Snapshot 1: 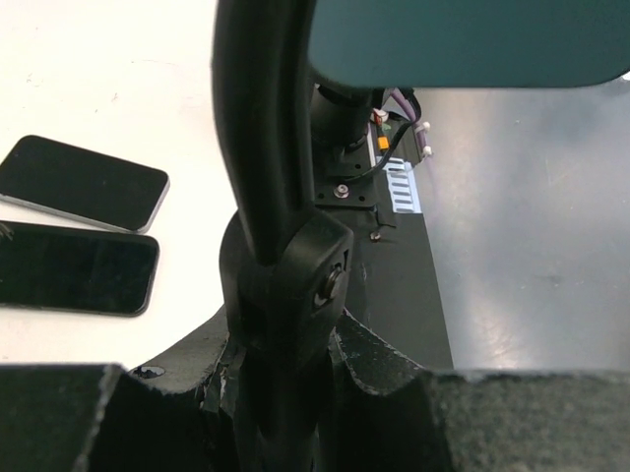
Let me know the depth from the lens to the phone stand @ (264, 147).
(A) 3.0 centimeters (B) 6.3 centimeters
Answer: B
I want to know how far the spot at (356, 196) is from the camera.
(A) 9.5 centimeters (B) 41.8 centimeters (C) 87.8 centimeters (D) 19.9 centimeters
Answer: B
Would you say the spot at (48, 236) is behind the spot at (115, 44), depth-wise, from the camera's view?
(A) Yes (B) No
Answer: B
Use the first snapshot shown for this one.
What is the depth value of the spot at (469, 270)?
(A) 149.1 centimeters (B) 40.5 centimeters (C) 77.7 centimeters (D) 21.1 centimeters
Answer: B
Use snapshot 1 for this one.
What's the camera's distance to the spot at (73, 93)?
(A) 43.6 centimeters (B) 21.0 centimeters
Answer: A
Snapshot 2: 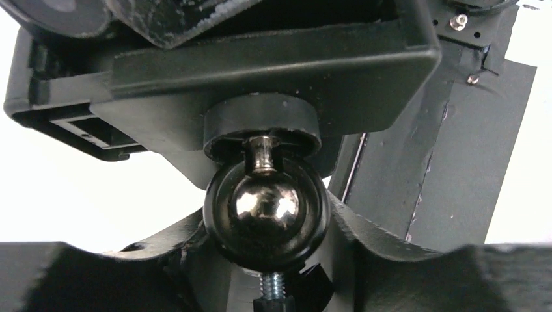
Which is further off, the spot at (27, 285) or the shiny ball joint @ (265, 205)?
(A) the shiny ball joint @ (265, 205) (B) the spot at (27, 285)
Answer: A
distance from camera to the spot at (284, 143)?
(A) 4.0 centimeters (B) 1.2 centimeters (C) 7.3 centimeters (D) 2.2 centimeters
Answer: C
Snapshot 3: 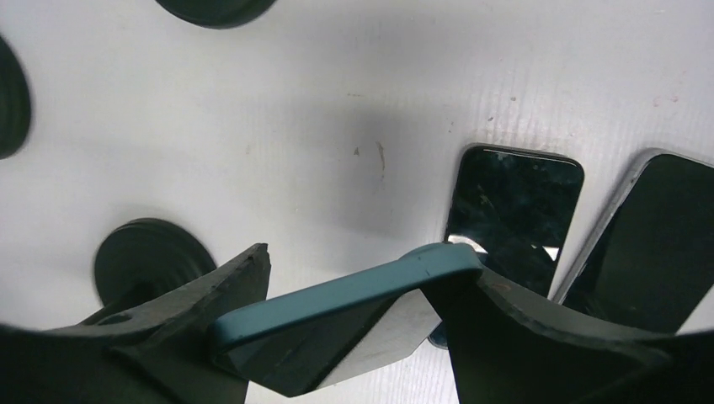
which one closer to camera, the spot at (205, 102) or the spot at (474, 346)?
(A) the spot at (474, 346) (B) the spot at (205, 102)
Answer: A
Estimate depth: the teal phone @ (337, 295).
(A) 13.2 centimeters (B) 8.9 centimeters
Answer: B
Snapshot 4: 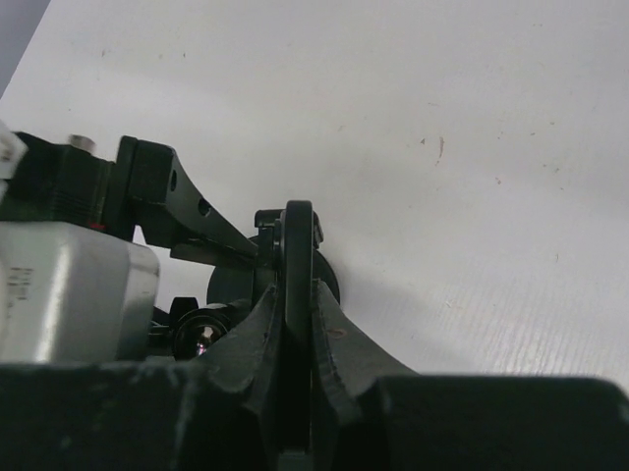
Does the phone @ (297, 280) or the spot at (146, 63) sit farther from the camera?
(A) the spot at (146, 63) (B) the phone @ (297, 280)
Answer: A
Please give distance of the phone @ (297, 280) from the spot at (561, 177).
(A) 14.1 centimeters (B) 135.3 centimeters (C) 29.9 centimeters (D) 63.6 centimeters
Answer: C
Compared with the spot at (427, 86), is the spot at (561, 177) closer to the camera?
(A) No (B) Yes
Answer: B
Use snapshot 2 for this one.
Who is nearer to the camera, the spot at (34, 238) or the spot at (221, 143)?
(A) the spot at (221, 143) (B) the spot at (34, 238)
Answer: A
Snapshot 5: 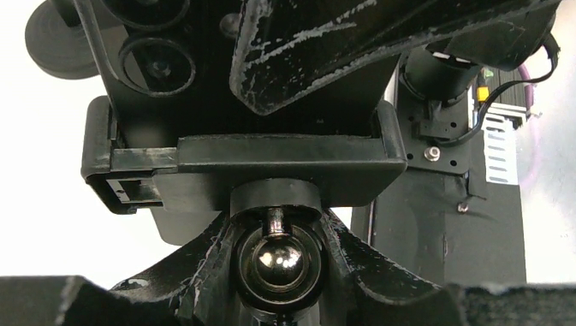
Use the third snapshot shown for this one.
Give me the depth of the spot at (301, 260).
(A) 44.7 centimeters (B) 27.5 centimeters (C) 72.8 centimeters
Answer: B
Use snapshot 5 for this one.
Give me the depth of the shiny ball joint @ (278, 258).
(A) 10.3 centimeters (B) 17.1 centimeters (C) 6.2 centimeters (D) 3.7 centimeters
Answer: A
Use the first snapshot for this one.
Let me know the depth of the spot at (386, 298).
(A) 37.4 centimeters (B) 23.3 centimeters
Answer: A
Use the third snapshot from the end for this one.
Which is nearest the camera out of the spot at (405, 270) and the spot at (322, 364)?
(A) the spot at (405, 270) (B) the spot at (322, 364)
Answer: A
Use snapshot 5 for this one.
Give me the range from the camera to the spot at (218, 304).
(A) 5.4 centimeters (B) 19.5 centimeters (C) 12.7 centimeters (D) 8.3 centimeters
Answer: D
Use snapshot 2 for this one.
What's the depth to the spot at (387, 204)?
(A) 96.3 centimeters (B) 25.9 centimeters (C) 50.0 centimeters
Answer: B
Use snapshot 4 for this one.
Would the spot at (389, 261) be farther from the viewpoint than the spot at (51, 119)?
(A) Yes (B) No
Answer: B
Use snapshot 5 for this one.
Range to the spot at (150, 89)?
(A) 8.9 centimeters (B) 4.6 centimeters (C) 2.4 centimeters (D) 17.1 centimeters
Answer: A
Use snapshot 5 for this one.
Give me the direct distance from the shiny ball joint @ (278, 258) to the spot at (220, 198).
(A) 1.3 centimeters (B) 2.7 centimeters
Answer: B
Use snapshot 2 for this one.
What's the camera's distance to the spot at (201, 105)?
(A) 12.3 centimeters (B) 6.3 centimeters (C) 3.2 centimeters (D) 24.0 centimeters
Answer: B
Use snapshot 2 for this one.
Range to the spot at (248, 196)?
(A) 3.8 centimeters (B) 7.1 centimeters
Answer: B
